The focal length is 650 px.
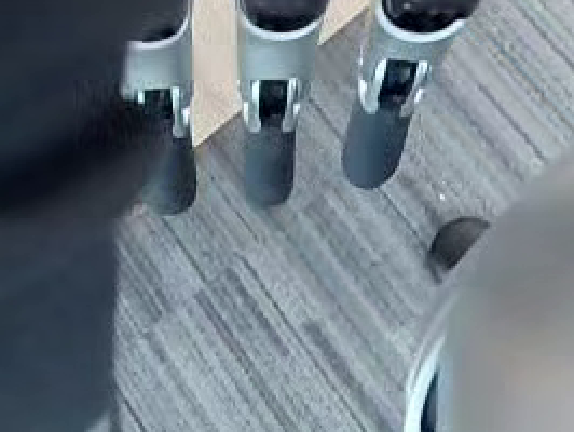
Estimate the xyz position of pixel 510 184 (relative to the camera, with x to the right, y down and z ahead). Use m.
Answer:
(0.183, -0.022, 0.597)

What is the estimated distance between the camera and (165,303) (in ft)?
2.037

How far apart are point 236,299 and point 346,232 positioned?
117 millimetres

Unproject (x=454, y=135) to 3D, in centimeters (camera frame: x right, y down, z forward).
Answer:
(14.0, -6.5, 61.5)

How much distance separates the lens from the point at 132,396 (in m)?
0.601

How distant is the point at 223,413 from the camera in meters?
0.584

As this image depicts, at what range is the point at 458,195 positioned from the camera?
0.602 metres

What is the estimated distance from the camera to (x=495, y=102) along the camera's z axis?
24.24 inches

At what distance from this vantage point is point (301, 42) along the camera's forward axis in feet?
0.517

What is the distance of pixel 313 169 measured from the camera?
631mm

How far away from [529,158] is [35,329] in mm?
592

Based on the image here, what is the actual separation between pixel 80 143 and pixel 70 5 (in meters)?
0.010

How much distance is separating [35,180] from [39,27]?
11mm

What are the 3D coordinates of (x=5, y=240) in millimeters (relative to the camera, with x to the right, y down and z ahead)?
(-22, 2, 49)

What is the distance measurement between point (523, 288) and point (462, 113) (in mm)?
478

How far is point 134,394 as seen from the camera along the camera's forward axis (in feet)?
1.972

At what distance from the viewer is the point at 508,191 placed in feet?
1.951
